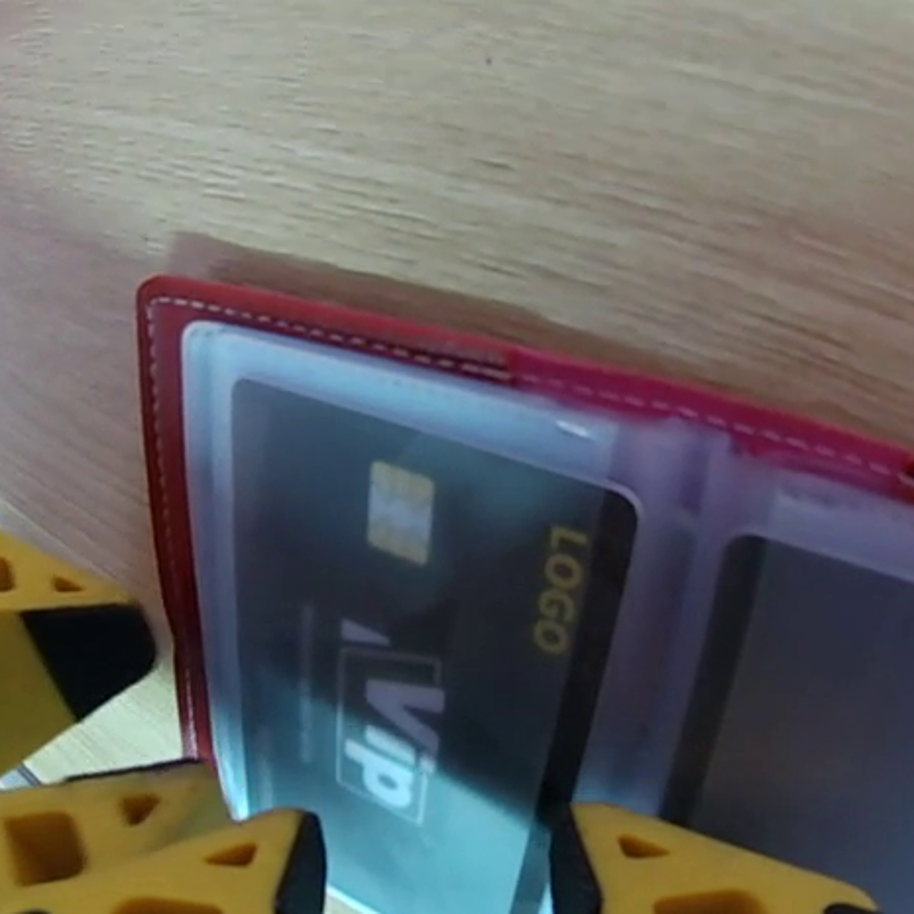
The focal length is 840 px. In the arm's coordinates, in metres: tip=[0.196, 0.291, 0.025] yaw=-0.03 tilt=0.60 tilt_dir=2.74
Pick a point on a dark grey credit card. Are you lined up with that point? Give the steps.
Dark grey credit card: pixel (429, 582)
Where the gripper would land if it went straight down: (495, 792)
Gap right in the image ≈ -0.009 m
Gap up in the image ≈ 0.028 m
Image right, in the arm's axes = (cos(yaw), sin(yaw)) = (cos(-0.03), sin(-0.03)) = (1.000, -0.030)
Image up, in the arm's axes = (-sin(yaw), cos(yaw)) = (0.030, 1.000)
Move = gap right × image right + gap up × image up = -0.009 × (1.000, -0.030) + 0.028 × (0.030, 1.000) = (-0.008, 0.028) m
Goal = tip + move = (0.196, 0.291) + (-0.008, 0.028) = (0.188, 0.319) m
Distance to move = √((-0.008)² + 0.028²) = 0.029 m
Lined up (within 0.02 m)? 0.029 ≥ 0.02, so no
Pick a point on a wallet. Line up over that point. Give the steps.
Wallet: pixel (488, 582)
Where the gripper would land if it went straight down: (495, 792)
Gap right in the image ≈ -0.001 m
Gap up in the image ≈ 0.030 m
Image right, in the arm's axes = (cos(yaw), sin(yaw)) = (cos(-0.03), sin(-0.03)) = (1.000, -0.030)
Image up, in the arm's axes = (-sin(yaw), cos(yaw)) = (0.030, 1.000)
Move = gap right × image right + gap up × image up = -0.001 × (1.000, -0.030) + 0.030 × (0.030, 1.000) = (0.000, 0.030) m
Goal = tip + move = (0.196, 0.291) + (0.000, 0.030) = (0.196, 0.321) m
Distance to move = √(0.000² + 0.030²) = 0.030 m
Lined up before moving (within 0.02 m)? 0.030 ≥ 0.02, so no
